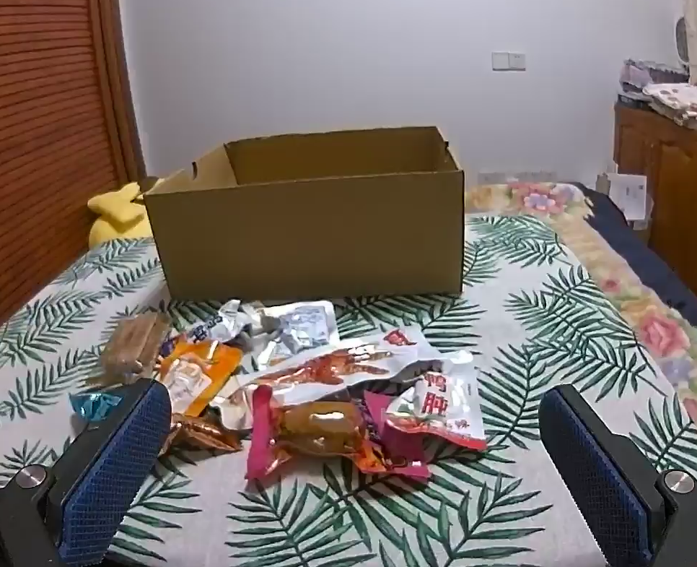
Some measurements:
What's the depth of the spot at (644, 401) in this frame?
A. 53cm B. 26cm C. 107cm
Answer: B
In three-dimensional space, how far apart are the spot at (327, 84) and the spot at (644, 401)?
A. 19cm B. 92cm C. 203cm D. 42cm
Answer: C
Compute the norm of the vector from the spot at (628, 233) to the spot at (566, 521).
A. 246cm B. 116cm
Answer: B
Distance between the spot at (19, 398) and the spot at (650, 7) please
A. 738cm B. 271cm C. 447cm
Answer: B
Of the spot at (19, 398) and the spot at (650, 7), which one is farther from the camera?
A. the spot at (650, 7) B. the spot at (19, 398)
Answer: A
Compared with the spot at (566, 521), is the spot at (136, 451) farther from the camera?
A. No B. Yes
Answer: A
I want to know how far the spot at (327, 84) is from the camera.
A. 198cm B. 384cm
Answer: A
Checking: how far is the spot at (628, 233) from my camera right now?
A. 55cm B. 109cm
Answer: B
